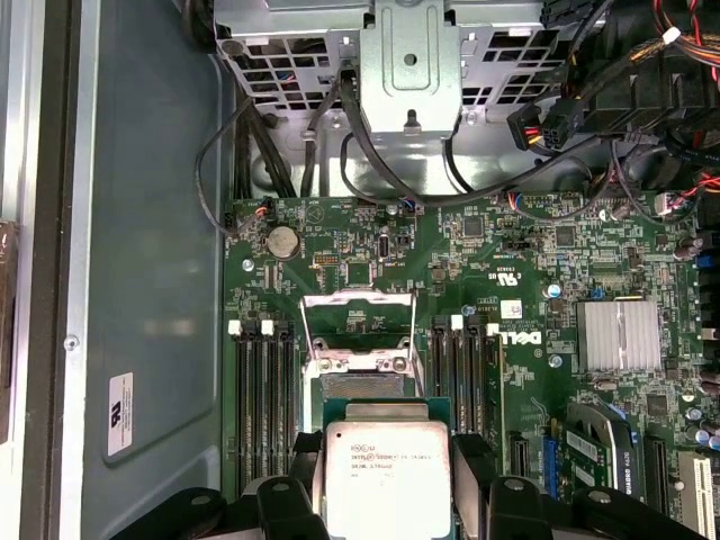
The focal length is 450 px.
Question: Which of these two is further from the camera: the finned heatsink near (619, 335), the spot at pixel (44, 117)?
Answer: When the finned heatsink near (619, 335) and the spot at pixel (44, 117) are compared by camera distance, the farther is the finned heatsink near (619, 335).

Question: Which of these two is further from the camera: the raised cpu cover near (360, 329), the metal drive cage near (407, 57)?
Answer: When the raised cpu cover near (360, 329) and the metal drive cage near (407, 57) are compared by camera distance, the farther is the raised cpu cover.

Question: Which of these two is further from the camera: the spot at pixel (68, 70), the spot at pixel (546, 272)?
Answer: When the spot at pixel (68, 70) and the spot at pixel (546, 272) are compared by camera distance, the farther is the spot at pixel (546, 272).

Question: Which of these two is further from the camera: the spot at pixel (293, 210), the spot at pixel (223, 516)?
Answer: When the spot at pixel (293, 210) and the spot at pixel (223, 516) are compared by camera distance, the farther is the spot at pixel (293, 210).

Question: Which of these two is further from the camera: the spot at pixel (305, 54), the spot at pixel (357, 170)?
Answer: When the spot at pixel (305, 54) and the spot at pixel (357, 170) are compared by camera distance, the farther is the spot at pixel (357, 170).

